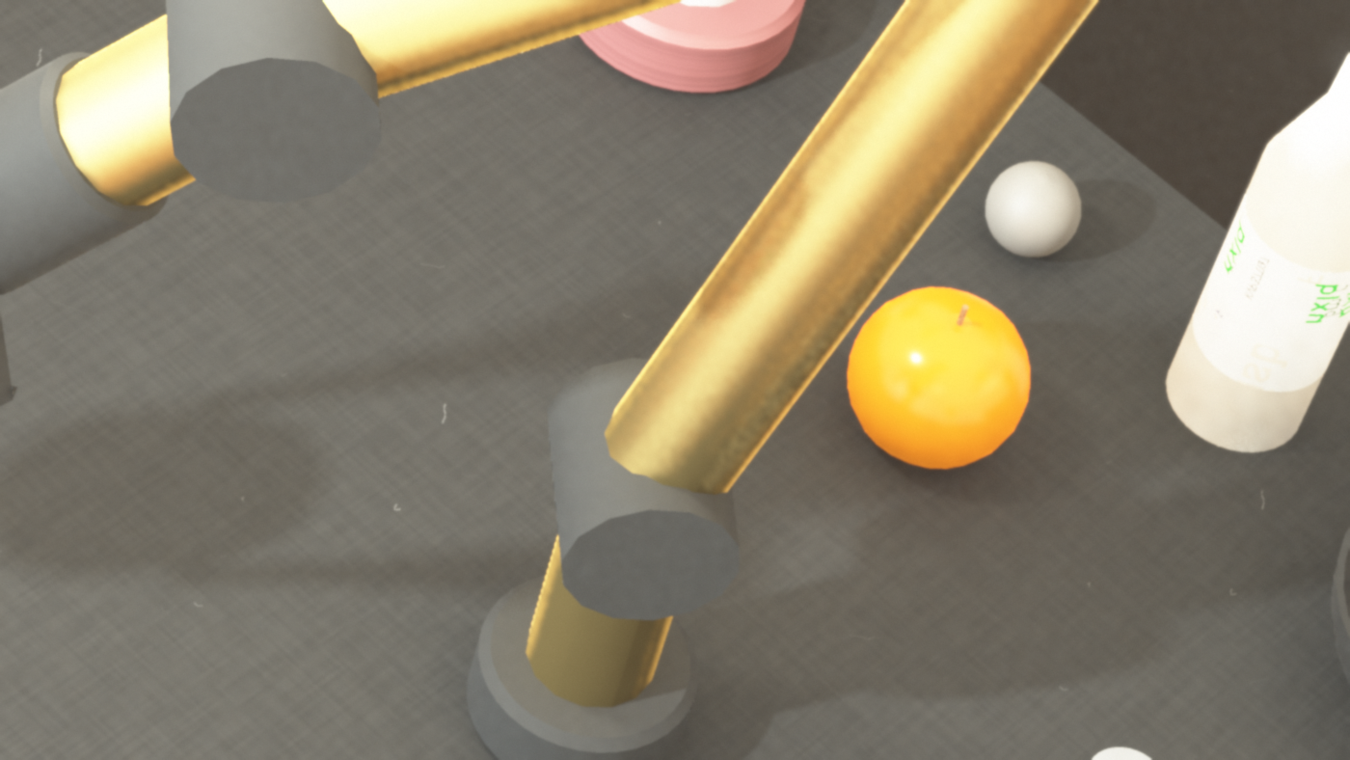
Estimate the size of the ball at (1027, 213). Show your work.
Actual size ~ 4.0 cm
Edge pixels: (999, 242), (1066, 175)
Size in pixels = sqrt((1066 - 999)**2 + (242 - 175)**2) = 95 px
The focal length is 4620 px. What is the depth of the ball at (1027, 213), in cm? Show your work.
Depth = focal length * actual size / size in pixels = 4620 * 4.0 / 95 = 194.5 cm
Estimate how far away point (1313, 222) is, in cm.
184.4
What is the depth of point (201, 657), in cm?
176.9
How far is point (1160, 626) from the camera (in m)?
1.876
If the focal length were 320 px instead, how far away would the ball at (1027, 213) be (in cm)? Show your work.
Depth = focal length * actual size / size in pixels = 320 * 4.0 / 95 = 13.5 cm
